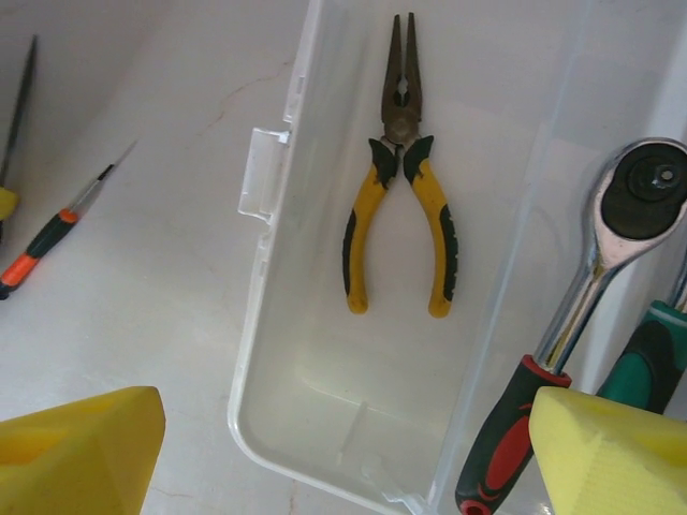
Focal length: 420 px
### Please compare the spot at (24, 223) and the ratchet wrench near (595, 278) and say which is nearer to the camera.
ratchet wrench near (595, 278)

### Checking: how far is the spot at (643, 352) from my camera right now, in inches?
5.3

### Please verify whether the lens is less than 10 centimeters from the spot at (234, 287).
no

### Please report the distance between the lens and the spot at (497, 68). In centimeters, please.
21.5

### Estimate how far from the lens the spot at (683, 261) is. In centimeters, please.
13.4

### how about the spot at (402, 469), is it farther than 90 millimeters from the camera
yes

